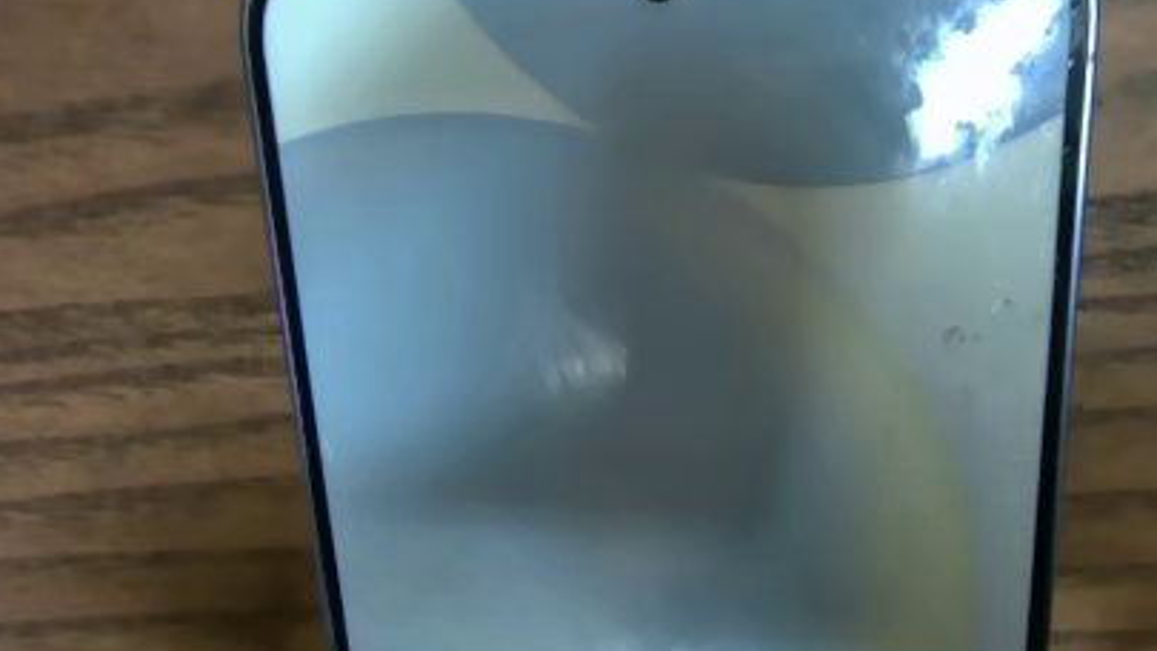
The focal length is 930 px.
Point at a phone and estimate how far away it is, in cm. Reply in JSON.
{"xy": [675, 169], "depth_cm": 8.8}
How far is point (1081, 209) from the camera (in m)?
0.091
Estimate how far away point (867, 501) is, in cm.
9.6
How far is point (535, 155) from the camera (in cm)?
8.8
